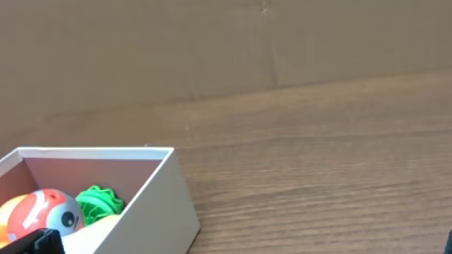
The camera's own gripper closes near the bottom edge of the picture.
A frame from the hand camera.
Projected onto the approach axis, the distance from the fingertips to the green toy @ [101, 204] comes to 23 cm.
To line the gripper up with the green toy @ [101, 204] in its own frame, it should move 14 cm to the left and 17 cm down.
